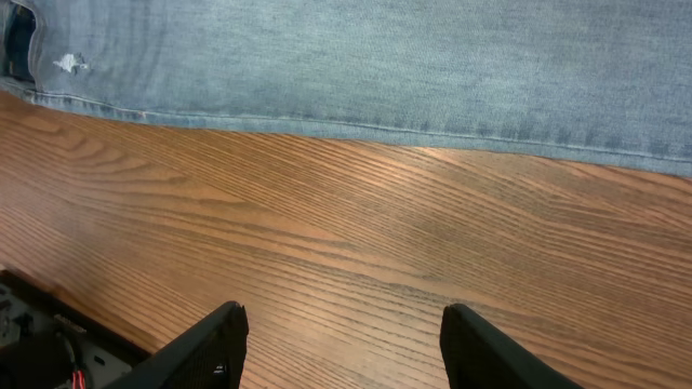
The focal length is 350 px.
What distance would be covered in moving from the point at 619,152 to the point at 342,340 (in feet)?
0.851

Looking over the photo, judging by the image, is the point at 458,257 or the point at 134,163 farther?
the point at 134,163

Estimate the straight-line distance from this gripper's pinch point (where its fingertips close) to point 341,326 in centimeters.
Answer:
23.4

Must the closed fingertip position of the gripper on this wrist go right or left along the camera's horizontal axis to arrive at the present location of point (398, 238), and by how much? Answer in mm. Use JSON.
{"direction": "right", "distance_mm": 46}

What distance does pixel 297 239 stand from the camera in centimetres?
31.8

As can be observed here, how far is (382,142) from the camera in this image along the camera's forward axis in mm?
287

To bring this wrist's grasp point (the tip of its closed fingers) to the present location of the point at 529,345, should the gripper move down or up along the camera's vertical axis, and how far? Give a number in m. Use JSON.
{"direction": "down", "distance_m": 0.081}

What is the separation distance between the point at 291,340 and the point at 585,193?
10.76 inches

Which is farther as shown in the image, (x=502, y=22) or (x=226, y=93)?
(x=226, y=93)

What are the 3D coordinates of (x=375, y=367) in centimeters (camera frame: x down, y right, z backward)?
(15.3, 2.9, -30.6)

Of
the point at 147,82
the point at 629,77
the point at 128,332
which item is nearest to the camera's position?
the point at 629,77

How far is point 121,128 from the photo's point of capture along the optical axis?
0.372 metres

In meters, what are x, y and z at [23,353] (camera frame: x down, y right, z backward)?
(0.161, -0.319, -0.348)

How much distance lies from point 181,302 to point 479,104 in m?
0.344

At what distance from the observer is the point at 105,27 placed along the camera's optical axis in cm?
36.6

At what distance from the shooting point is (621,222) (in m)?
0.240

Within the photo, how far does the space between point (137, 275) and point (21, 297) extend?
0.523 ft

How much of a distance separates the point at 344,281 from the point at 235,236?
11.6cm

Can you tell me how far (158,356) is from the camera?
63 mm

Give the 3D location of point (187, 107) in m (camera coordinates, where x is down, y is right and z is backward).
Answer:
(-0.084, -0.152, -0.343)

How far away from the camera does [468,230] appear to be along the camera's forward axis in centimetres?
27.2

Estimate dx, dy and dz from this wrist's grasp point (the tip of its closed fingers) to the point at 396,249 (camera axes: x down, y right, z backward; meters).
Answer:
(0.012, 0.044, -0.196)

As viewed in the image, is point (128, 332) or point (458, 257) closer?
point (458, 257)

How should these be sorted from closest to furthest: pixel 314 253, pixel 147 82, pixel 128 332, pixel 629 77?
pixel 629 77 < pixel 314 253 < pixel 147 82 < pixel 128 332

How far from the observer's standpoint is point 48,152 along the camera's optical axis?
411 millimetres

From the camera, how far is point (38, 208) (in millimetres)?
425

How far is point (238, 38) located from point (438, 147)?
0.205 m
